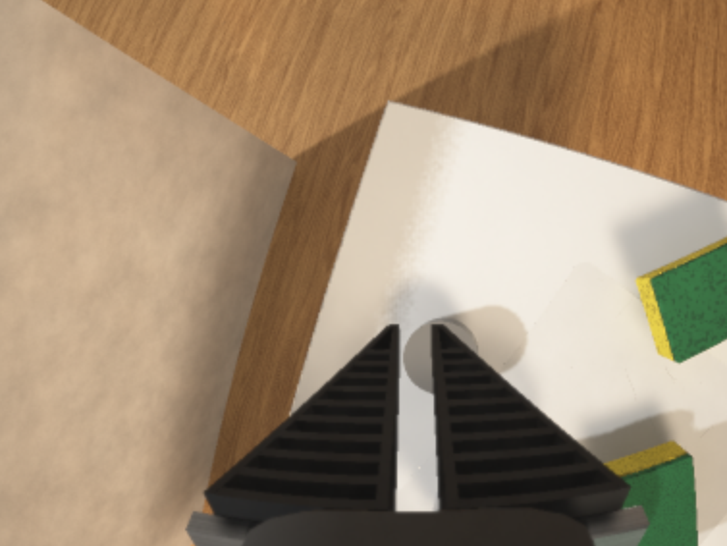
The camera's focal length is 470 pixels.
The estimated depth of the spot at (342, 220) from the camera is 38.1 inches.
The distance between the camera and the sponge at (708, 296) comes out to 9.4 inches.
Comparing the spot at (195, 408) and the cylinder at (421, 350), the more distant object is the spot at (195, 408).
With the spot at (672, 531) set to zero depth, the spot at (267, 22) sits at 30.7 inches.
Measured from the camera, the spot at (436, 217) is 12.5 inches away.
The estimated depth of the spot at (376, 49) from the camera is 37.5 inches.
